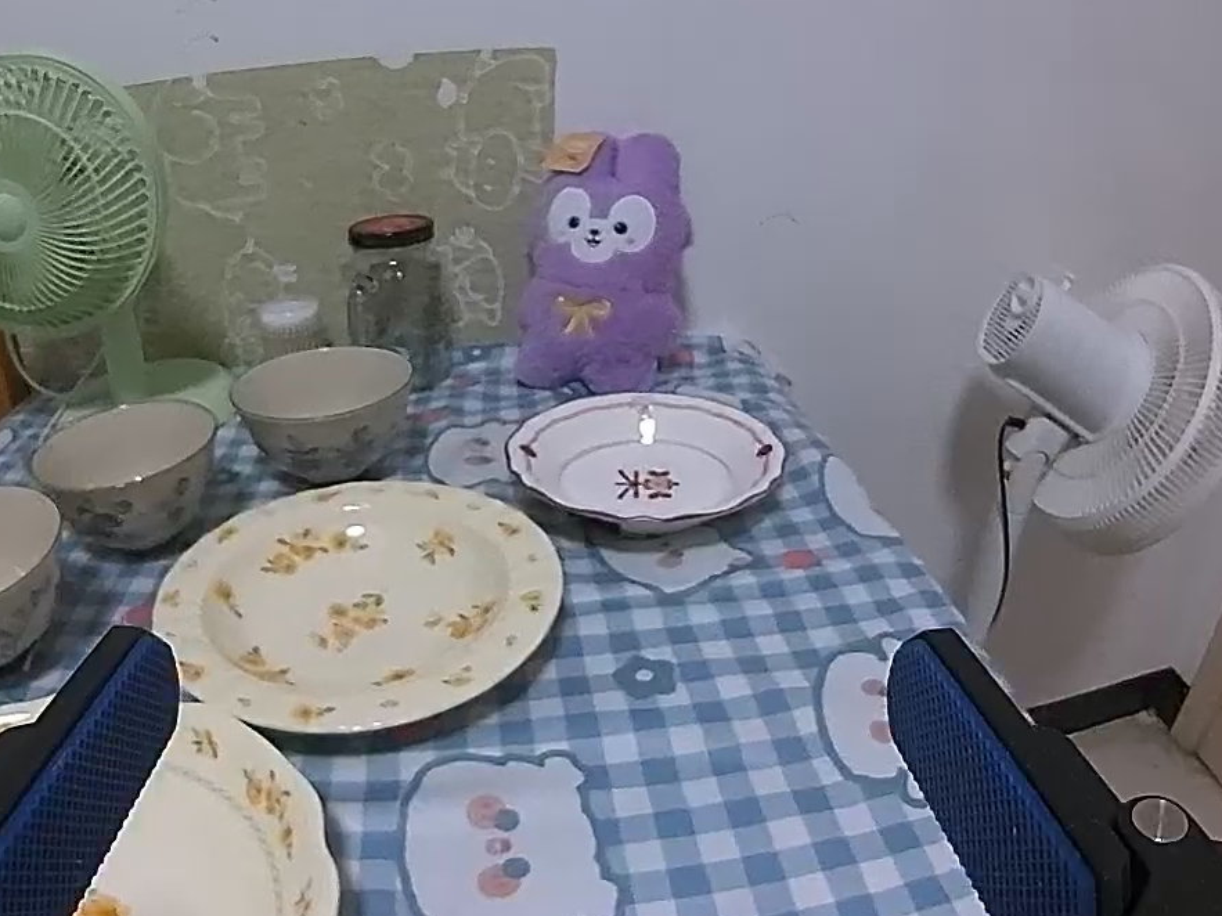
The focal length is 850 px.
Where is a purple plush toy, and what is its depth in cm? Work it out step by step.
Pixel: (597, 312)
Opposite edges: (532, 254), (679, 269)
Apparent size = √((679 - 532)² + (269 - 254)²) = 148 px
True size ≈ 12.1 cm
Distance = focal length · true size / apparent size = 850 · 12.1 / 148 = 69.5 cm
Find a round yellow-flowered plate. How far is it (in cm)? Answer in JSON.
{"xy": [359, 605], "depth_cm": 43.6}
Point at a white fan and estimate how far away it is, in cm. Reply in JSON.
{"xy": [1135, 381], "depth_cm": 62.6}
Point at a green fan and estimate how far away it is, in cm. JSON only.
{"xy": [36, 168], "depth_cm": 49.2}
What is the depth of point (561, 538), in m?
0.500
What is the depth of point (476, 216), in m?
0.755
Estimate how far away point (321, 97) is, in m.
0.704
